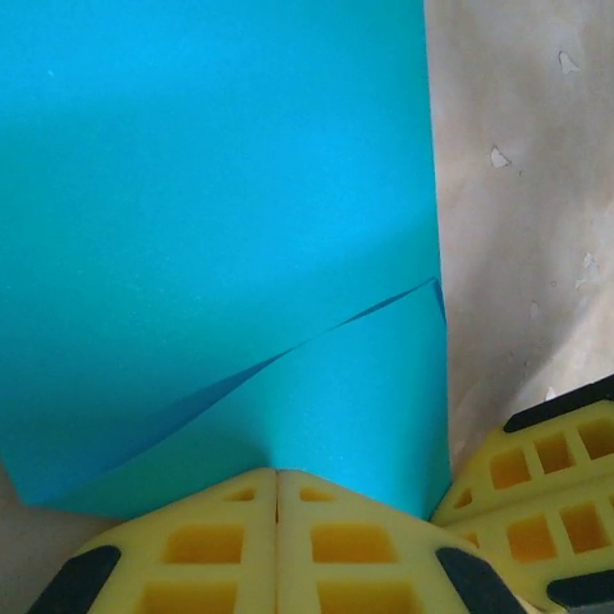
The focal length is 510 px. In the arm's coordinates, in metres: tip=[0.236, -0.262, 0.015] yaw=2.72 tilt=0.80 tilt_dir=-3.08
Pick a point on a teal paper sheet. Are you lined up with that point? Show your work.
Teal paper sheet: at (151, 198)
Going straight down, the gripper lands at: (269, 490)
Offset right in the picture ≈ -0.025 m
Offset up in the picture ≈ 0.053 m
Picture right, in the arm's axes = (cos(yaw), sin(yaw)) = (cos(2.72), sin(2.72)) = (-0.912, 0.409)
Picture up, in the arm's axes = (-sin(yaw), cos(yaw)) = (-0.409, -0.912)
Move = offset right × picture right + offset up × picture up = -0.025 × (-0.912, 0.409) + 0.053 × (-0.409, -0.912) = (0.001, -0.059) m
Target = tip + move = (0.236, -0.262) + (0.001, -0.059) = (0.237, -0.321) m
Distance to move = √(0.001² + (-0.059)²) = 0.059 m
Lined up (within 0.02 m)? 0.059 ≥ 0.02, so no
